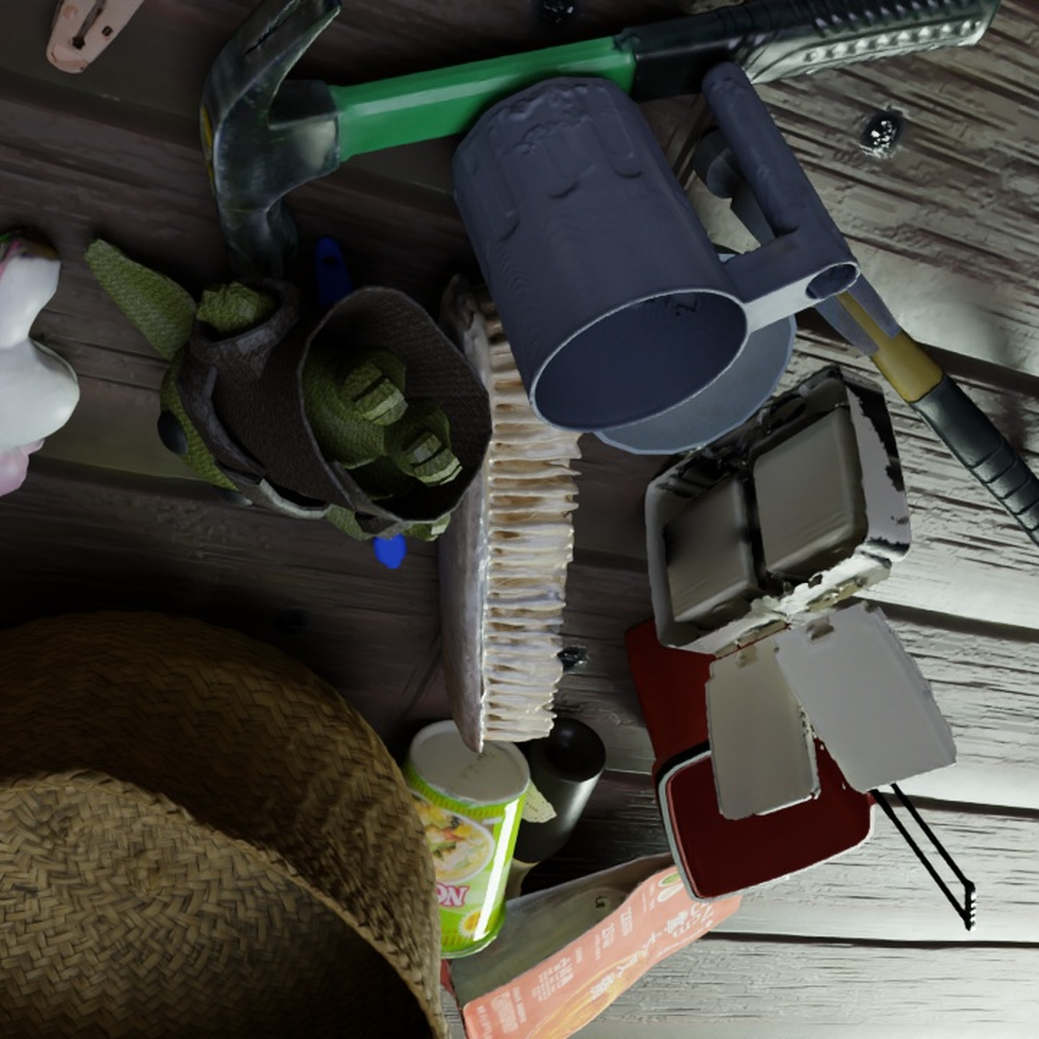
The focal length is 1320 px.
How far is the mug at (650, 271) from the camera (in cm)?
48.6
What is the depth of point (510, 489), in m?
0.597
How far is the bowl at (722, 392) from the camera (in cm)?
60.3
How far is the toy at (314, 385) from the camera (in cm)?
52.3
